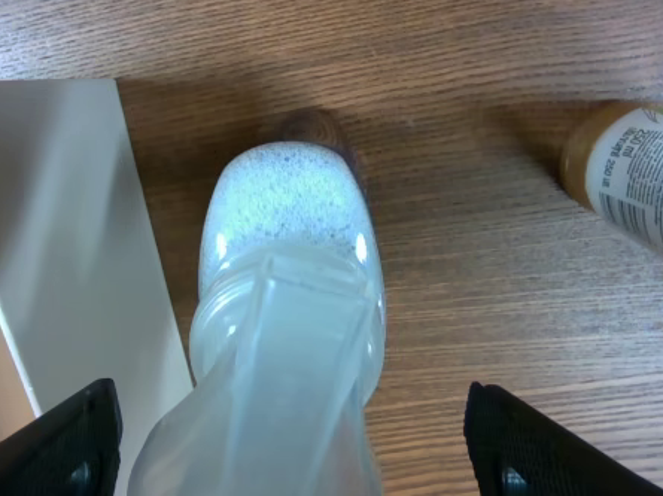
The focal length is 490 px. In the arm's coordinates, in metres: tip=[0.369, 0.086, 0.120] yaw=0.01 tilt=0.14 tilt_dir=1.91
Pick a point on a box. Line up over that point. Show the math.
Box: pixel (3, 303)
Going straight down, the gripper lands at: (320, 219)
Error right in the image ≈ -0.078 m
Error up in the image ≈ 0.007 m (measured parallel to the ground, though from here the point appears below the landing spot)
Image right, in the arm's axes = (cos(yaw), sin(yaw)) = (cos(0.01), sin(0.01)) = (1.000, 0.010)
Image up, in the arm's axes = (-sin(yaw), cos(yaw)) = (-0.010, 1.000)
Move = error right × image right + error up × image up = -0.078 × (1.000, 0.010) + 0.007 × (-0.010, 1.000) = (-0.078, 0.006) m
New position = tip + move = (0.369, 0.086) + (-0.078, 0.006) = (0.291, 0.092) m
Length of the move = √((-0.078)² + 0.006²) = 0.078 m
Lined up already (within 0.02 m)? 0.078 ≥ 0.02, so no
